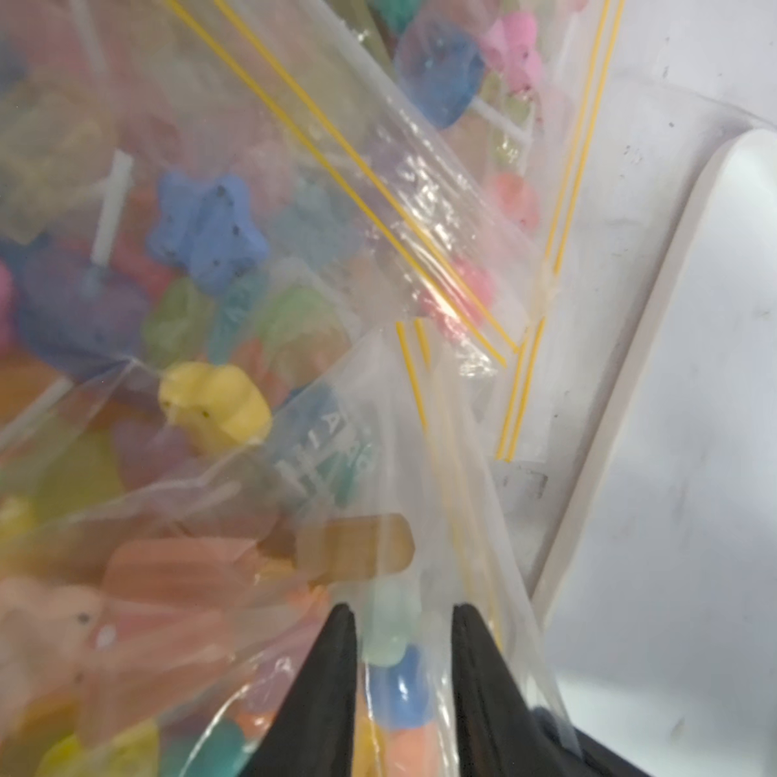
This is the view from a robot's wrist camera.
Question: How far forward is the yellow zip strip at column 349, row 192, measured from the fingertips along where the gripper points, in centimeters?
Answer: 4.8 cm.

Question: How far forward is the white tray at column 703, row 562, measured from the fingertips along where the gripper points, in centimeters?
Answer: 9.5 cm.

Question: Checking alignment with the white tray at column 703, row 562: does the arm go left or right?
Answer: Right.

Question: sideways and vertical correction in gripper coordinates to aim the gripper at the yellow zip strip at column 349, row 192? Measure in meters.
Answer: 0.015 m left, then 0.079 m up.

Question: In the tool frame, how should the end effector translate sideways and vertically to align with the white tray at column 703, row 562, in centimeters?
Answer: 14.6 cm right, then 8.6 cm down.

